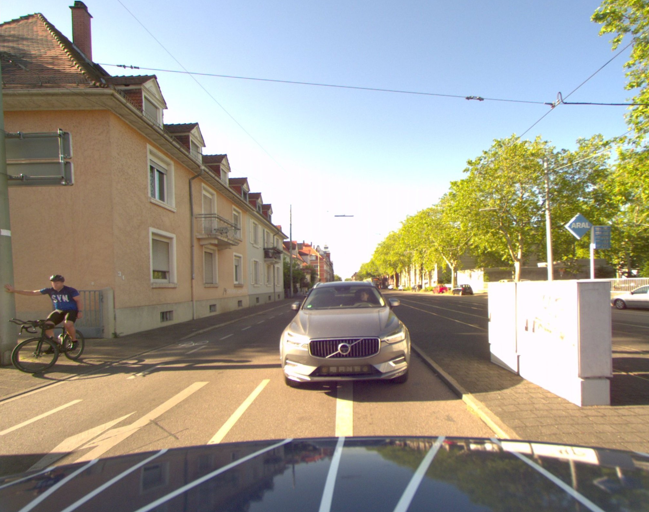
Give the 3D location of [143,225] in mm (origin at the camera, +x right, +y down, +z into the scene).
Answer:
(-6551, -1058, 11443)

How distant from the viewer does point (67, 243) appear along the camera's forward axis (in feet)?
32.2

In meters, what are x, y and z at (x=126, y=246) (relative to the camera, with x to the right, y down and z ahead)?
(-6.58, -0.27, 10.42)

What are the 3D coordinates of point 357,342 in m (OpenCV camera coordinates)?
(0.45, 1.14, 3.74)

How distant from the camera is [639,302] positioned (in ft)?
46.3

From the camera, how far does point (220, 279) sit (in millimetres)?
17665

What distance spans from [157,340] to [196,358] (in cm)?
331

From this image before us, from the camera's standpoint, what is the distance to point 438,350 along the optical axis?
6510mm

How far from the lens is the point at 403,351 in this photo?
3956mm

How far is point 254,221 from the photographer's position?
24.9 meters

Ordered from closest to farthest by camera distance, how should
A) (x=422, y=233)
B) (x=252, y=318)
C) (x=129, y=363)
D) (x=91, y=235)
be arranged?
(x=129, y=363), (x=91, y=235), (x=252, y=318), (x=422, y=233)

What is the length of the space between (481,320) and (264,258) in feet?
65.3

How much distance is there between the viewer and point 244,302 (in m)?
21.2

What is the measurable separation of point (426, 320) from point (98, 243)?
11808mm

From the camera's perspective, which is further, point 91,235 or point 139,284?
point 139,284

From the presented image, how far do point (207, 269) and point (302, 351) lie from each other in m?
14.1

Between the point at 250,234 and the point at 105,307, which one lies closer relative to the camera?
the point at 105,307

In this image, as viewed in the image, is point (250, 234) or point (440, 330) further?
point (250, 234)

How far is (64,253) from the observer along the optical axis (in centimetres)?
982

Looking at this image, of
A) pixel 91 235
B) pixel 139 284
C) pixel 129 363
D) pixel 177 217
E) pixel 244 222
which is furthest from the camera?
pixel 244 222

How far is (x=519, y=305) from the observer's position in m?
4.04

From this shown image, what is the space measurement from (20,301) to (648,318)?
66.4 feet

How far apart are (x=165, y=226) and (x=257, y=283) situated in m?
13.2
